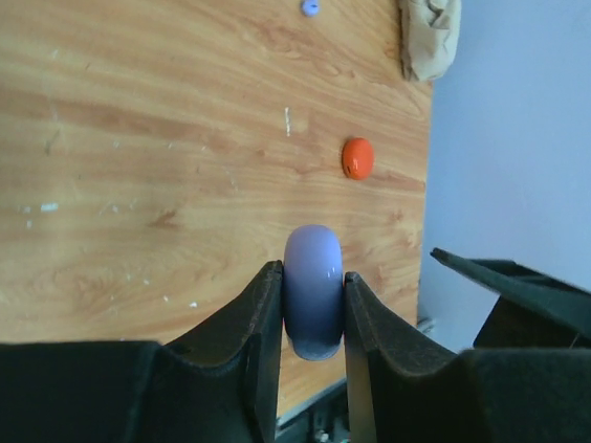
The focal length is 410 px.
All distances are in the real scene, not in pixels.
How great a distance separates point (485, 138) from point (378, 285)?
35.6cm

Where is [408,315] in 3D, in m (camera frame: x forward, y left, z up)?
(0.672, -0.188, -0.157)

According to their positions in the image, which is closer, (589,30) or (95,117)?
(95,117)

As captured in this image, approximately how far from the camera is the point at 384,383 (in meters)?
0.058

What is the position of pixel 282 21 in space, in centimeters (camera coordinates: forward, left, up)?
(37.1, 1.2, 18.0)

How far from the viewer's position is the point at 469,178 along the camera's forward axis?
73.5cm

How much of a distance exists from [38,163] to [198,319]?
158mm

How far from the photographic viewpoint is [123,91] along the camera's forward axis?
0.260m

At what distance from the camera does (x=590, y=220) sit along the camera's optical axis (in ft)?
2.042

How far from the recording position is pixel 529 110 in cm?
67.3

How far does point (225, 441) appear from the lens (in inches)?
2.49

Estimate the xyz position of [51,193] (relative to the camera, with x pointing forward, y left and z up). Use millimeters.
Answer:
(233, 135, 16)

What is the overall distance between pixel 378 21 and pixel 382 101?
0.320ft

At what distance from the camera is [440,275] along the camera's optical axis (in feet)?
2.522

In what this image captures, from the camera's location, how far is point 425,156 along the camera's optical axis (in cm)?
68.0

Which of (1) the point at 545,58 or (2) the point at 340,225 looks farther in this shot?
(1) the point at 545,58

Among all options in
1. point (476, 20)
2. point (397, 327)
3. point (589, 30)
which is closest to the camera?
point (397, 327)

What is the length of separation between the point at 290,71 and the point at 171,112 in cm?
14.3

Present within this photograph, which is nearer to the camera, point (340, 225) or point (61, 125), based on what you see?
point (61, 125)

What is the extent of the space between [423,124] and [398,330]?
62.8 centimetres

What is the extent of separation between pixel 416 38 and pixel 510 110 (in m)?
0.272

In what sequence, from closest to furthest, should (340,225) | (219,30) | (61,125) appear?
(61,125) → (219,30) → (340,225)

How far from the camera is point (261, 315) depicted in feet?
0.322
